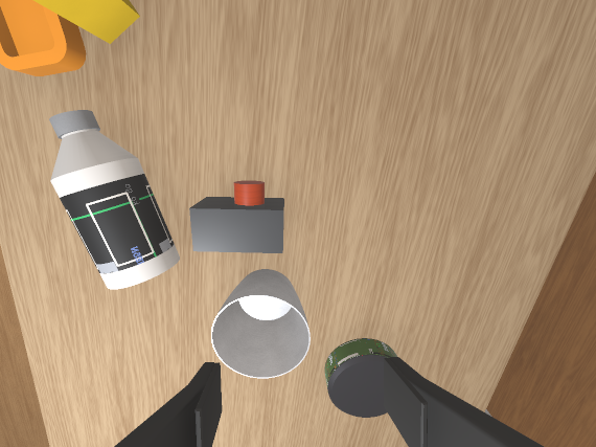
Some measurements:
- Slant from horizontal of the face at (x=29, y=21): 0°
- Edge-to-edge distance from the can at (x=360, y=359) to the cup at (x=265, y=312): 6.4 cm
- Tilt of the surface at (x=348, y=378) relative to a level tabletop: 0°
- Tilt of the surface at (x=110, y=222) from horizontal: 19°
